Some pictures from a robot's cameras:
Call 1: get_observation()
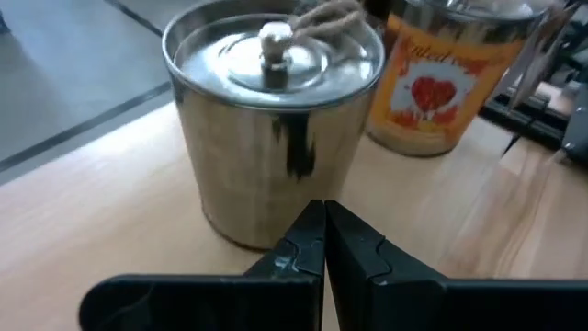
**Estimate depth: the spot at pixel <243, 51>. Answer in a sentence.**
The camera sees the spot at pixel <243, 51> at a depth of 10.7 centimeters.

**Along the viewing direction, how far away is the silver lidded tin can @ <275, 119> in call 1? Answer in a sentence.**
In camera coordinates, the silver lidded tin can @ <275, 119> in call 1 has a depth of 9.2 centimeters.

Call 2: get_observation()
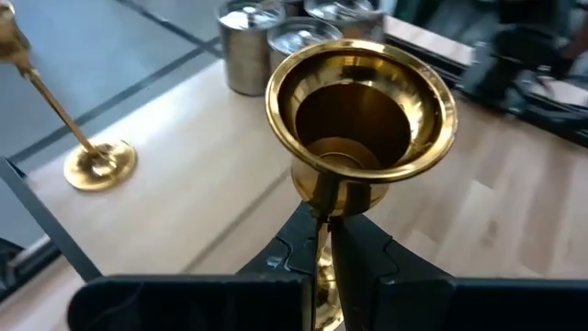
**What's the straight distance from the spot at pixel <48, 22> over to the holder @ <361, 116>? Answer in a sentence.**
The holder @ <361, 116> lies at a distance from the spot at pixel <48, 22> of about 316.5 centimeters.

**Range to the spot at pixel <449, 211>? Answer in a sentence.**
In this image, the depth of the spot at pixel <449, 211> is roughly 45.8 centimeters.

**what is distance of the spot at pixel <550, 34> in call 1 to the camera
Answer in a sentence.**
Measured from the camera, the spot at pixel <550, 34> in call 1 is 14.7 centimeters away.

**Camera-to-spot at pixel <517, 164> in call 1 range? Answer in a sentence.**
From the lens, the spot at pixel <517, 164> in call 1 is about 42.0 centimeters away.

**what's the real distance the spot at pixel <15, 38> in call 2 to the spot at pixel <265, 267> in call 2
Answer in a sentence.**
Going straight from the spot at pixel <15, 38> in call 2 to the spot at pixel <265, 267> in call 2 covers 24.7 centimeters.

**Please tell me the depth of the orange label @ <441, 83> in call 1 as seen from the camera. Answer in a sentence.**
The estimated depth of the orange label @ <441, 83> in call 1 from the camera is 15.5 centimeters.

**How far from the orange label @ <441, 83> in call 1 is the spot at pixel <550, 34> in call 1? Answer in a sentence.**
distance from the spot at pixel <550, 34> in call 1 to the orange label @ <441, 83> in call 1 is roughly 5.6 centimeters

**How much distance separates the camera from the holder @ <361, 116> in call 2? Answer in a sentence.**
The camera is separated from the holder @ <361, 116> in call 2 by 9.8 centimeters.

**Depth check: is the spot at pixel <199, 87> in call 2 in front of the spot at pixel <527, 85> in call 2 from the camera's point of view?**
yes

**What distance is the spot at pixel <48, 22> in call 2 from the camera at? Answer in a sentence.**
From the lens, the spot at pixel <48, 22> in call 2 is about 231.0 centimeters away.

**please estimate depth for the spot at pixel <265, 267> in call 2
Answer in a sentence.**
Along the camera's viewing axis, the spot at pixel <265, 267> in call 2 is 6.2 centimeters out.

